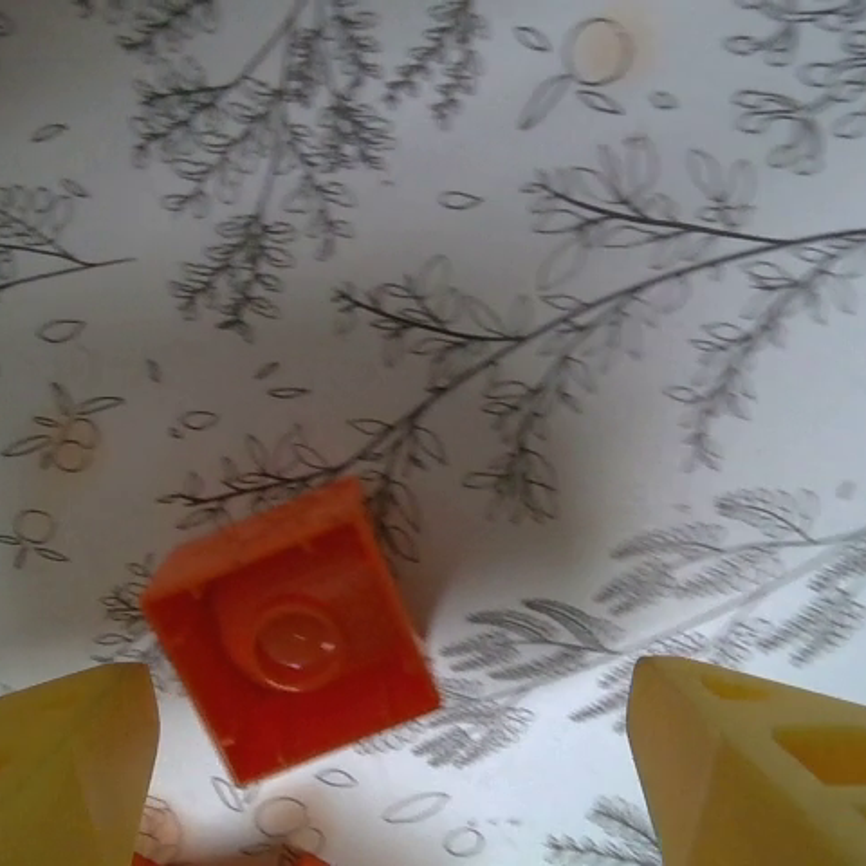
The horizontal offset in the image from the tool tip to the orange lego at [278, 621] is 1.6 cm left.
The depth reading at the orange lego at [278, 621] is 9.8 cm.
